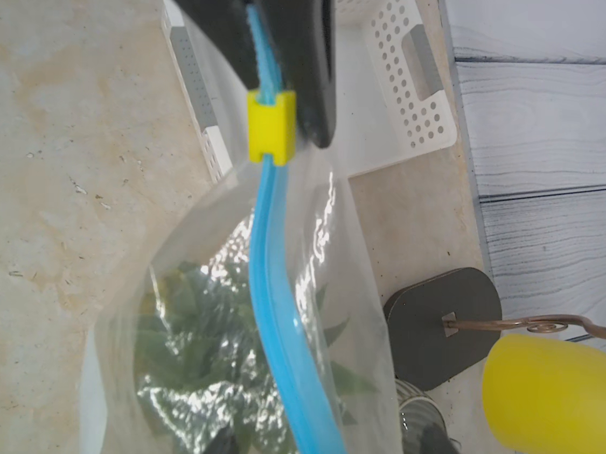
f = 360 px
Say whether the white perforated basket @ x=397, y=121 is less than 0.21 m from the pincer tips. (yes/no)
No
